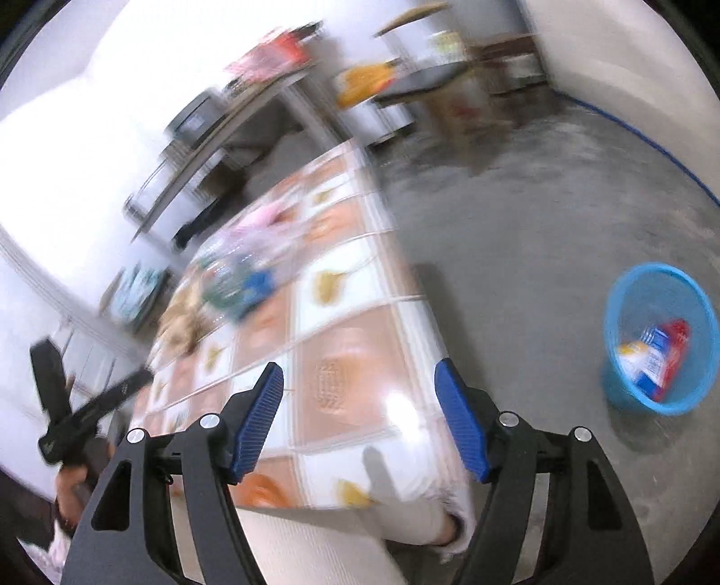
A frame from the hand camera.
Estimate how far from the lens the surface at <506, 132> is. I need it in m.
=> 1.003m
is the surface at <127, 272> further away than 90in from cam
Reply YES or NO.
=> NO
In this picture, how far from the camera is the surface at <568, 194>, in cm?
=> 66.1cm
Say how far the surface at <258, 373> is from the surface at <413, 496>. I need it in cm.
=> 17.8cm
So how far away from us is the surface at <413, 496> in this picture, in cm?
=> 11.8cm
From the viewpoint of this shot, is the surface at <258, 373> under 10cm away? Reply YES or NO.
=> NO
